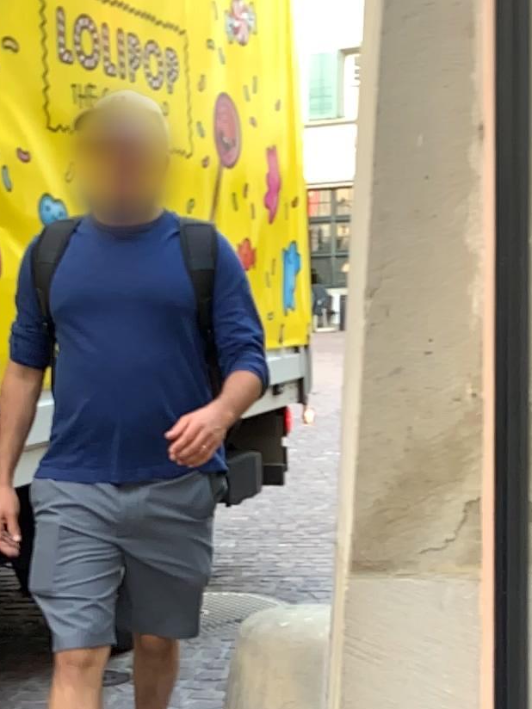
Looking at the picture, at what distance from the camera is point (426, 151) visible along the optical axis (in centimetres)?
212

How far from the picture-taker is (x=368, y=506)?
2.13 metres

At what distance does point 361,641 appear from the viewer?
6.89ft

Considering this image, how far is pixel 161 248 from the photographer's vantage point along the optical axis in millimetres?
2940

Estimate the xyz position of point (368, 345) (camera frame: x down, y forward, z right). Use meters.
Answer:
(-0.02, 2.19, 0.16)

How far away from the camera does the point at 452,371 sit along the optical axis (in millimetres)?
2091

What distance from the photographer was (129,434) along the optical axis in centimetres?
293

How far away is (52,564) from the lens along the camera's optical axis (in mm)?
2885

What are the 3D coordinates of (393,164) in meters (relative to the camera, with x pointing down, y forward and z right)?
(-0.30, 2.15, 0.20)

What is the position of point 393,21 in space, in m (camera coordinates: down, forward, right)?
(-0.51, 2.15, 0.20)

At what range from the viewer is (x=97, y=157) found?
304cm

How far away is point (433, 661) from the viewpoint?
6.87 ft
